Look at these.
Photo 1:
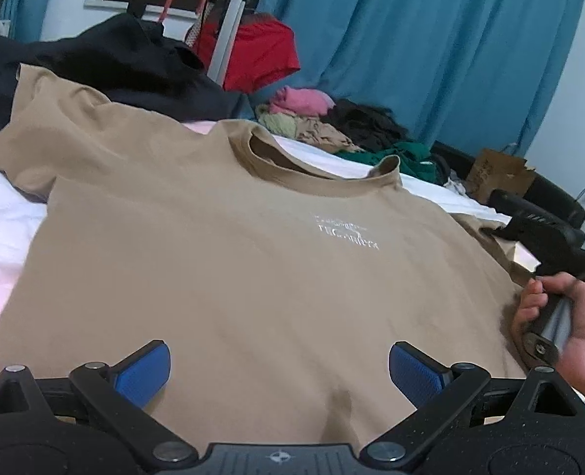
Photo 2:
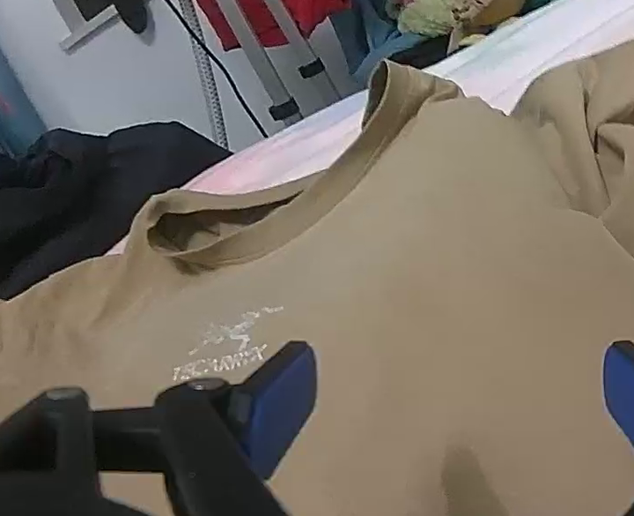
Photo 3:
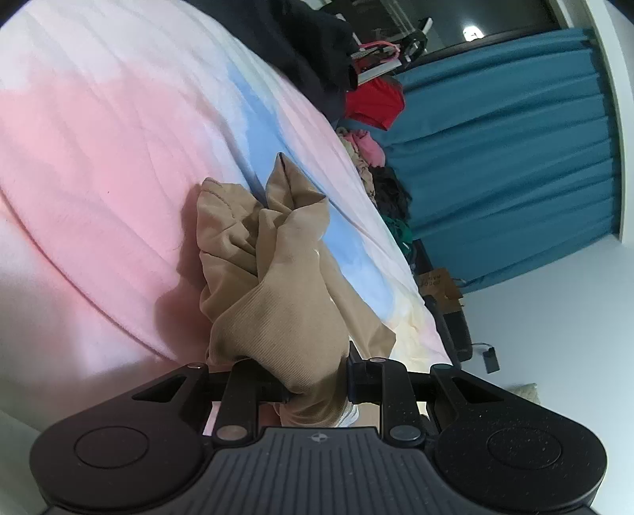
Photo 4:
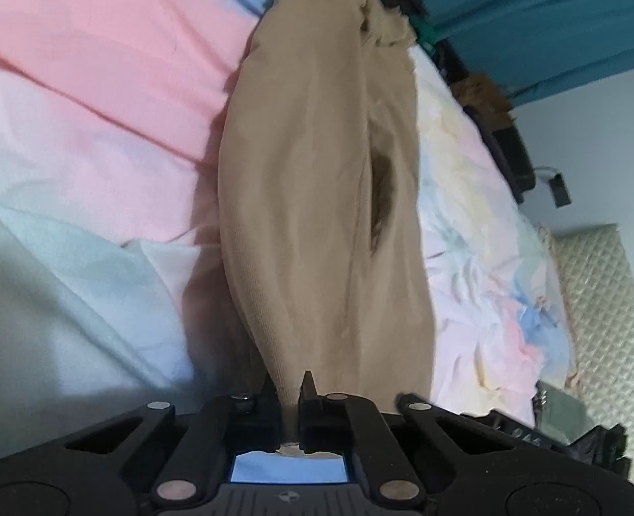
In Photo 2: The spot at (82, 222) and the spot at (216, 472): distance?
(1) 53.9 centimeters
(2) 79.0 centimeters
1

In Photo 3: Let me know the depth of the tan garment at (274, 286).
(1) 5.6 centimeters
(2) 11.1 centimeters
2

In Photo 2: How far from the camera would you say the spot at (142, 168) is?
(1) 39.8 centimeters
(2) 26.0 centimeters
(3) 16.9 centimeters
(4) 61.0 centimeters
4

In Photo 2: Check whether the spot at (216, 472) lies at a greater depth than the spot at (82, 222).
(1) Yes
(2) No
2

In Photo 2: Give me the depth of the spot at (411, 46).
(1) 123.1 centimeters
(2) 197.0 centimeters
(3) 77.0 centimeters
1

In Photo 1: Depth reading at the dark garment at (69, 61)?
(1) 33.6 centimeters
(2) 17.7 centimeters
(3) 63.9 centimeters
1

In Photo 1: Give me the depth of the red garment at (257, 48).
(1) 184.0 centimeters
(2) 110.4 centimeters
2

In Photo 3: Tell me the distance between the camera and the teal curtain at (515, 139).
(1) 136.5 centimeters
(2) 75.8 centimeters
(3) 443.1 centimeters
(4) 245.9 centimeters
1

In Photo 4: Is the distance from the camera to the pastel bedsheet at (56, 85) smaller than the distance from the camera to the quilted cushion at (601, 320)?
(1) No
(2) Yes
2

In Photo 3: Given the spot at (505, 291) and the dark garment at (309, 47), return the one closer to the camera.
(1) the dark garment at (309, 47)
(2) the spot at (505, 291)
1

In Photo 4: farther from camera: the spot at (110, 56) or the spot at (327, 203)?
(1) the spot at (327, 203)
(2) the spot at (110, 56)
1

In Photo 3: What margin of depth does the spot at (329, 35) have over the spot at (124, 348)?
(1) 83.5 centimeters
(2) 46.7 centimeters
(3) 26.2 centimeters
3

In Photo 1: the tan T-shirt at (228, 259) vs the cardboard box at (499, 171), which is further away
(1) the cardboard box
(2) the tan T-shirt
1

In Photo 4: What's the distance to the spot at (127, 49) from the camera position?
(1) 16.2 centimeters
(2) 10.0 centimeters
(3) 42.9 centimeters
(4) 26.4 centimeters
1

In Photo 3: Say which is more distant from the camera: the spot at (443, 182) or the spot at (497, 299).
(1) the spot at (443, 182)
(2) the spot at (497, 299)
2

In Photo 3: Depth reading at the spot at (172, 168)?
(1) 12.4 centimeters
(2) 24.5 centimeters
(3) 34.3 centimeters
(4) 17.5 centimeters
4

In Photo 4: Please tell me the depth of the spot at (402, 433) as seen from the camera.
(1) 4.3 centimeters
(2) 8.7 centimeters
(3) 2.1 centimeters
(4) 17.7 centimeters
2

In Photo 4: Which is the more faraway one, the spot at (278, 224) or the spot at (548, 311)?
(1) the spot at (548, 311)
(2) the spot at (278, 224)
1

